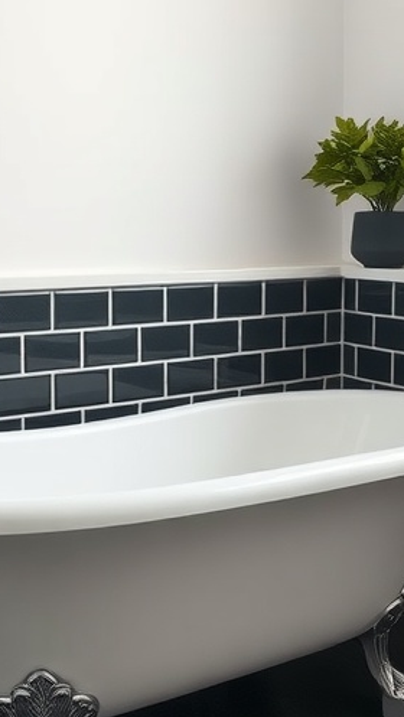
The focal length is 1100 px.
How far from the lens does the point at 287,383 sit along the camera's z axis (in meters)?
3.28

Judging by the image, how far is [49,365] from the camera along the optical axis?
2.76 metres

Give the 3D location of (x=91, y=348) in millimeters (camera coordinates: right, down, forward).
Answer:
(-285, -26, 2827)

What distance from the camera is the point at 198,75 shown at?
3051mm

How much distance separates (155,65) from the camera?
2.96 metres

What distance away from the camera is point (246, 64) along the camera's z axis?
3.16 m

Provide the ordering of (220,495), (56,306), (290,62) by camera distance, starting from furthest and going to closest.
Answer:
1. (290,62)
2. (56,306)
3. (220,495)

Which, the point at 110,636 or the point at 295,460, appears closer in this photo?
the point at 110,636

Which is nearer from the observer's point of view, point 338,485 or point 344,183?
point 338,485

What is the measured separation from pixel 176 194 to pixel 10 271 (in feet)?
1.84

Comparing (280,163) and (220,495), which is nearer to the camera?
(220,495)

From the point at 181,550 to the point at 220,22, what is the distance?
168 cm

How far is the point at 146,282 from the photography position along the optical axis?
2.91 metres

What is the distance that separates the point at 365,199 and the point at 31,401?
47.9 inches

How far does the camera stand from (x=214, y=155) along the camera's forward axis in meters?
3.11

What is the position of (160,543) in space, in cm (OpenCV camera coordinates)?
(-7, 33, 198)

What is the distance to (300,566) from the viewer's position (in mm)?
2208

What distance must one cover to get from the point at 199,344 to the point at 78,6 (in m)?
0.95

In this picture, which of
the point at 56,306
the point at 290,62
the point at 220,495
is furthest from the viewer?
the point at 290,62

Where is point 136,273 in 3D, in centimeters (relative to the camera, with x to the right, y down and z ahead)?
(-17, -23, 291)

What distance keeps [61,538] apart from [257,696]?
1.00m

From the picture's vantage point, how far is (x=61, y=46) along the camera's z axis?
2773 mm

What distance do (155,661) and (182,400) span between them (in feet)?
3.54
